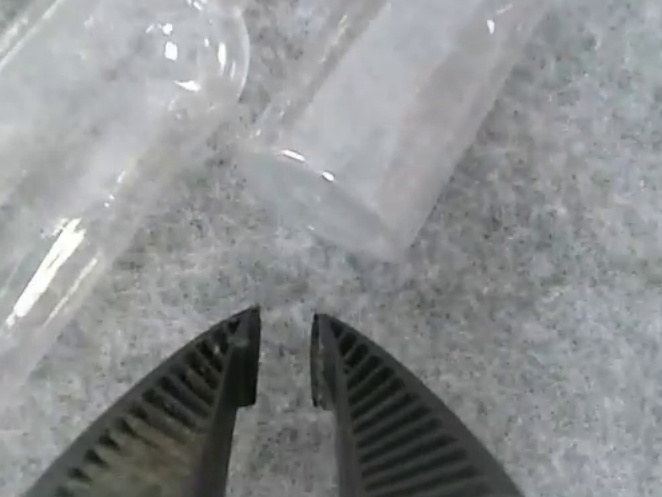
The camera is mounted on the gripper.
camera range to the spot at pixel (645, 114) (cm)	16.7
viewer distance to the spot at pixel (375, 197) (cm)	14.9
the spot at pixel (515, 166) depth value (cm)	15.7
